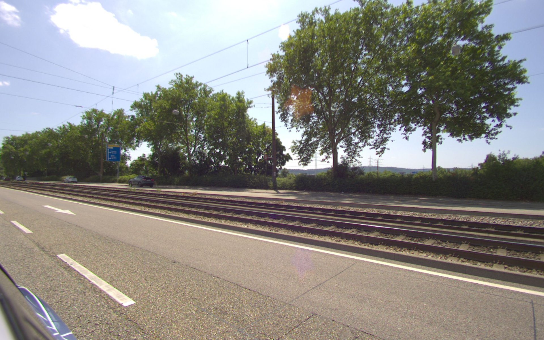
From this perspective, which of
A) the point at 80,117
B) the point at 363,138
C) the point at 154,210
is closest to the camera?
the point at 154,210

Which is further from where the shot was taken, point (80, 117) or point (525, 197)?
point (80, 117)

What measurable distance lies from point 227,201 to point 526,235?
1311cm

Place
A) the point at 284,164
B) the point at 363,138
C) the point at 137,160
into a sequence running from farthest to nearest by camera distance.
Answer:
the point at 137,160
the point at 284,164
the point at 363,138

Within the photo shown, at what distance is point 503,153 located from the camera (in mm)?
19977

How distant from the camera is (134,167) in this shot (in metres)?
66.9

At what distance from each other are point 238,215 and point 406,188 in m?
17.2

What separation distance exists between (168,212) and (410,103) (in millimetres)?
23425

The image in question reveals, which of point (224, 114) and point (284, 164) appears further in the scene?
point (284, 164)

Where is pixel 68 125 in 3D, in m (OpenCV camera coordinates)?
(-43.81, -9.36, 62.00)

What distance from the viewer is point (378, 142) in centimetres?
2698

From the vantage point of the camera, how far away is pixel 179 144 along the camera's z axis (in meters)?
53.7

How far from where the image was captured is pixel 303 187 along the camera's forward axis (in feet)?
96.9

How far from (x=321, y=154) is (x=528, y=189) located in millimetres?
18702

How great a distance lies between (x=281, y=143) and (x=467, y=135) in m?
26.5

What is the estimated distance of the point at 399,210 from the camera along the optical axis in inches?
456

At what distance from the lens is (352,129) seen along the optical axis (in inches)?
1208

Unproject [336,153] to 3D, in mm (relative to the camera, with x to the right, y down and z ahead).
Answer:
(7061, -1509, 29002)

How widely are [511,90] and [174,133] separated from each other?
35.9 meters

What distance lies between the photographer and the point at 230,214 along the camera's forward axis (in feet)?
37.7

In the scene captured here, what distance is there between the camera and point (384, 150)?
26.6 m

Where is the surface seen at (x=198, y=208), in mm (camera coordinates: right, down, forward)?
(-3272, 1811, 13360)

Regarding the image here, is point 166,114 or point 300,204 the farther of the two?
point 166,114
